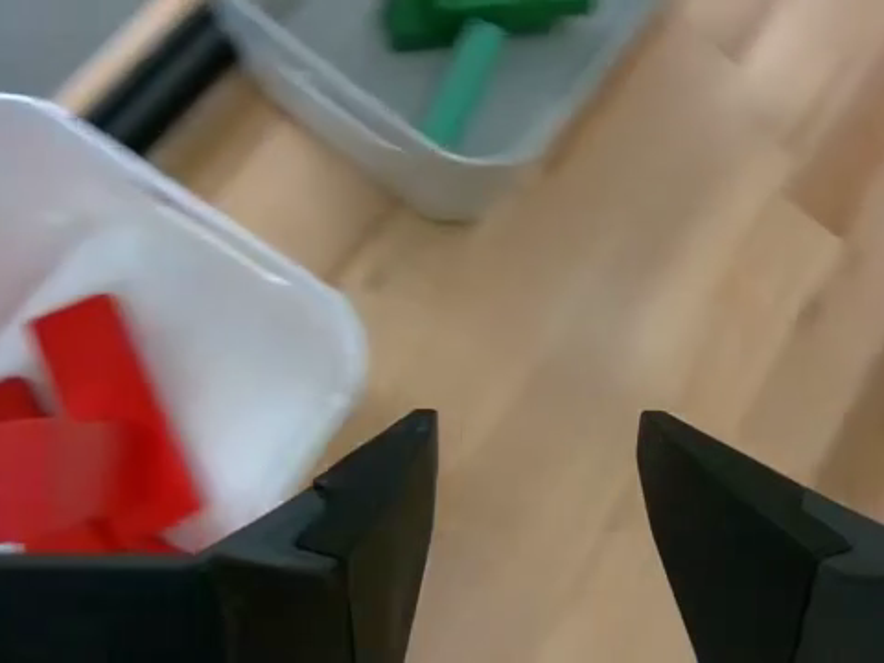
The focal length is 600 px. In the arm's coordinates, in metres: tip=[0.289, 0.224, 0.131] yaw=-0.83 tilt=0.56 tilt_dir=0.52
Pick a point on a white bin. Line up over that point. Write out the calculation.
White bin: at (61, 223)
Going straight down, the gripper lands at: (473, 449)
Offset right in the image ≈ -0.159 m
Offset up in the image ≈ 0.084 m
Image right, in the arm's axes = (cos(yaw), sin(yaw)) = (cos(-0.83), sin(-0.83)) = (0.675, -0.738)
Image up, in the arm's axes = (-sin(yaw), cos(yaw)) = (0.738, 0.675)
Move = offset right · image right + offset up · image up = -0.159 · (0.675, -0.738) + 0.084 · (0.738, 0.675) = (-0.045, 0.174) m
Target = tip + move = (0.289, 0.224) + (-0.045, 0.174) = (0.244, 0.398) m
Distance to move = √((-0.045)² + 0.174²) = 0.180 m
Already lined up (within 0.02 m)? 0.180 ≥ 0.02, so no
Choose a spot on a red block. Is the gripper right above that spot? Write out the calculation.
Red block: at (81, 334)
Going straight down, the gripper lands at: (473, 449)
Offset right in the image ≈ -0.148 m
Offset up in the image ≈ 0.042 m
Image right, in the arm's axes = (cos(yaw), sin(yaw)) = (cos(-0.83), sin(-0.83)) = (0.675, -0.738)
Image up, in the arm's axes = (-sin(yaw), cos(yaw)) = (0.738, 0.675)
Move = offset right · image right + offset up · image up = -0.148 · (0.675, -0.738) + 0.042 · (0.738, 0.675) = (-0.069, 0.138) m
Target = tip + move = (0.289, 0.224) + (-0.069, 0.138) = (0.220, 0.362) m
Distance to move = √((-0.069)² + 0.138²) = 0.154 m
Lined up (within 0.02 m)? 0.154 ≥ 0.02, so no
